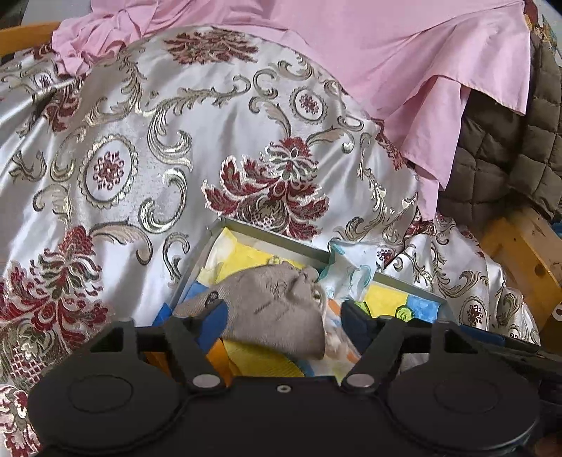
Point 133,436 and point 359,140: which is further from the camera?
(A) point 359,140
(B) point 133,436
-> (A)
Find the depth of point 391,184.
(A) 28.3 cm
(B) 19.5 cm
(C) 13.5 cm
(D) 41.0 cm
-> (D)
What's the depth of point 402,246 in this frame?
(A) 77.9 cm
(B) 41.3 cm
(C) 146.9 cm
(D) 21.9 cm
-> (B)
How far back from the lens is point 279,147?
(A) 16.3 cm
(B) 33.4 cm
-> (B)
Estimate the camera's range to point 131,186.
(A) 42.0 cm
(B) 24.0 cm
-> (B)
